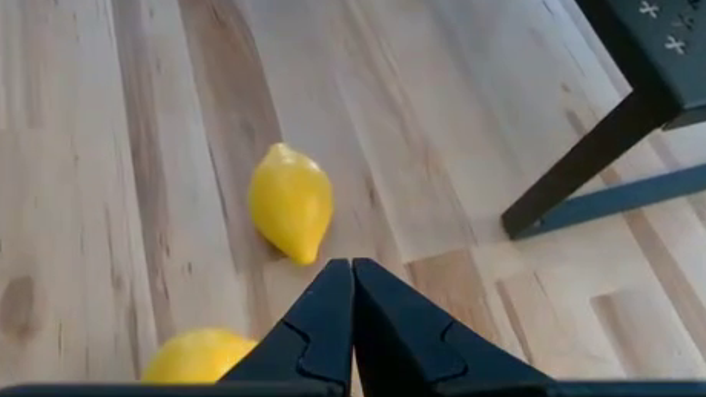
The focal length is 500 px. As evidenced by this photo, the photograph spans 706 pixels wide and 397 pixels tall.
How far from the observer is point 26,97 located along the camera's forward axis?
28.9 centimetres

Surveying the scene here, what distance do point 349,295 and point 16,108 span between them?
296 mm

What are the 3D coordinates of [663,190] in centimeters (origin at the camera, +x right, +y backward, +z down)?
(18.7, -31.6, -0.5)

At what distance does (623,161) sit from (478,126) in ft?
0.303

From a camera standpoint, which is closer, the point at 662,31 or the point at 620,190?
the point at 662,31

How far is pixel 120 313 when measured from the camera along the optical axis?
0.252 m

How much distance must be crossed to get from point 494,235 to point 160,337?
0.192 metres

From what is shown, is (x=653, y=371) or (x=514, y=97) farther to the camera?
(x=514, y=97)

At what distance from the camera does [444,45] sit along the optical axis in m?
0.349

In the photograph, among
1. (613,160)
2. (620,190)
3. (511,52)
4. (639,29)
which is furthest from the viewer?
(511,52)

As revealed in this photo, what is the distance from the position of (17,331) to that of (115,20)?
0.675 feet

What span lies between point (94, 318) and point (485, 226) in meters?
0.221

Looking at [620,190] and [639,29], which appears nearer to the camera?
[639,29]

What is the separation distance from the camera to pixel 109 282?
0.844 ft

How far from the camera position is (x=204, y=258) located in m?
0.269

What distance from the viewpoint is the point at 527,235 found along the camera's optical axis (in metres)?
0.294

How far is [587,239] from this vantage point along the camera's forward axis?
0.299 metres

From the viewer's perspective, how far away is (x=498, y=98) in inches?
13.17

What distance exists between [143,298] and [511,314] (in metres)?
0.197

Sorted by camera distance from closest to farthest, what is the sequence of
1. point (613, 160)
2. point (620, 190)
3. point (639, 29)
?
point (639, 29), point (613, 160), point (620, 190)

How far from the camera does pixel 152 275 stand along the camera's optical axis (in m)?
0.262

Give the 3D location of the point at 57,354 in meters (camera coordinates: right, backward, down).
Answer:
(-0.149, -0.239, 0.079)

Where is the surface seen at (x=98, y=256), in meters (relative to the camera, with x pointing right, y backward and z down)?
(-0.139, -0.262, 0.032)
